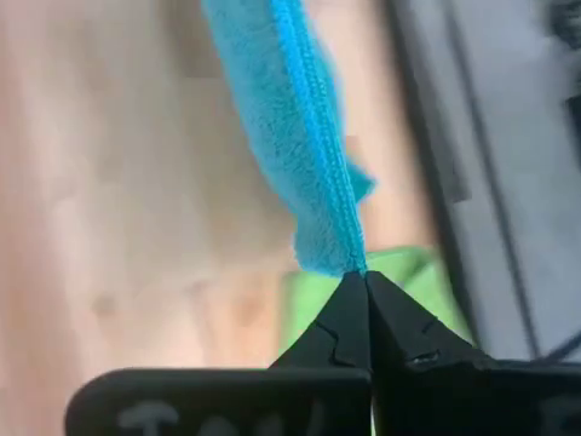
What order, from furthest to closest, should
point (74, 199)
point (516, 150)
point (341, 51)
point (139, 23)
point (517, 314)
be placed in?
point (516, 150)
point (517, 314)
point (341, 51)
point (139, 23)
point (74, 199)

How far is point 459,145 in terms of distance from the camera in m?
1.707

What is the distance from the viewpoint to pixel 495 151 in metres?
1.822

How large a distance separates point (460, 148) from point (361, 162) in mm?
1541

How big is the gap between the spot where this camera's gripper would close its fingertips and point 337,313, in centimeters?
3.2

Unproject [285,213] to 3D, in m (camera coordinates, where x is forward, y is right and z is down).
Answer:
(0.315, -0.004, -0.003)

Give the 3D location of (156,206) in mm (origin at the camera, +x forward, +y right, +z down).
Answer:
(272, -90, -8)

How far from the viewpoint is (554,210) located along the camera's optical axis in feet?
6.504

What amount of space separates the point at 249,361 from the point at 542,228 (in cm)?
209.7

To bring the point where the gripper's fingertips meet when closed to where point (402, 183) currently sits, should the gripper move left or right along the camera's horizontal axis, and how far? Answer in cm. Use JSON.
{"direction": "right", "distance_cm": 9.1}

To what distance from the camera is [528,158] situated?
6.368ft

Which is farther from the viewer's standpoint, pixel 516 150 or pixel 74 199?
pixel 516 150

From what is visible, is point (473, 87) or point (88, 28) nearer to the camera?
point (88, 28)

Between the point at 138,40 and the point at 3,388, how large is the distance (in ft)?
0.753

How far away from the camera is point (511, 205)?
5.961 ft

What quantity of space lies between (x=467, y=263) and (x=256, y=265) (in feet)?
0.722

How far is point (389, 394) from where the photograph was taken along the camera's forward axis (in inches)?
2.81

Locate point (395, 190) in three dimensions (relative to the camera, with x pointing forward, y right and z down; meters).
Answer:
(0.372, 0.101, -0.026)

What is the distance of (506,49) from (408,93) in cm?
207.4

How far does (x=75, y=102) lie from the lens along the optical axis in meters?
0.258

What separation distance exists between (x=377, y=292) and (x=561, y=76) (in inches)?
110.11

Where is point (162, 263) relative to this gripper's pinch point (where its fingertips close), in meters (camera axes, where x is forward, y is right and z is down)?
(0.160, -0.103, 0.011)

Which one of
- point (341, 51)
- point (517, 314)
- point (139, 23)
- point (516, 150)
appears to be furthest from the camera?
point (516, 150)

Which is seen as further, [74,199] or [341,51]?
[341,51]

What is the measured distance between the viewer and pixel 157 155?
0.277 m

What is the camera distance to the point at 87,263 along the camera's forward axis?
0.816 feet

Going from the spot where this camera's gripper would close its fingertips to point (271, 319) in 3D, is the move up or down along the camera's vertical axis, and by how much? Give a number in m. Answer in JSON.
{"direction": "down", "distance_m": 0.057}
